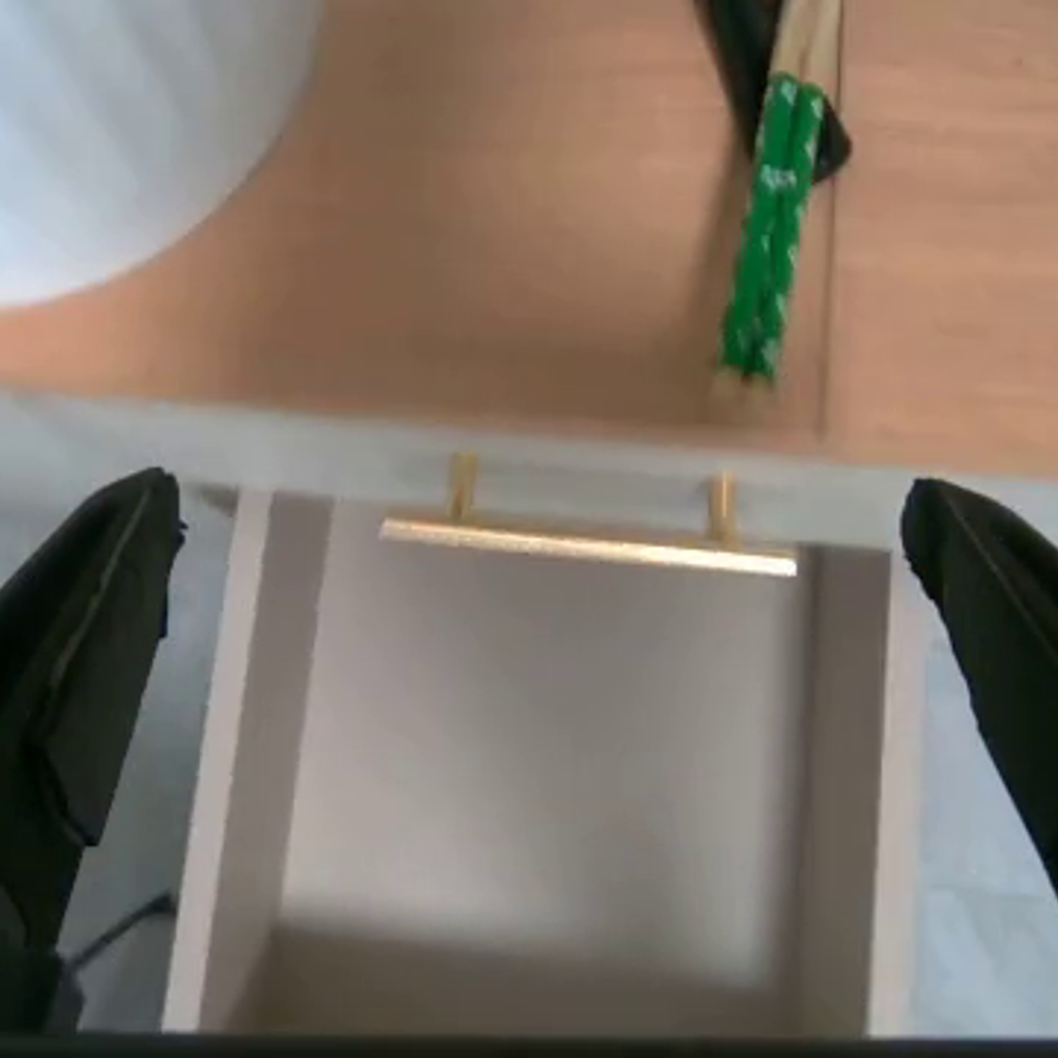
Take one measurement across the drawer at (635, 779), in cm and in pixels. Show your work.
True span ≈ 35.7 cm
Edge pixels: (200, 761), (916, 792)
Span in the image = √((916 − 200)² + (792 − 761)²) = 717 px
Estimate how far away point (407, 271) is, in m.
0.250
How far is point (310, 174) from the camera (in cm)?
25.5
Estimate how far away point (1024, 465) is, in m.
0.237
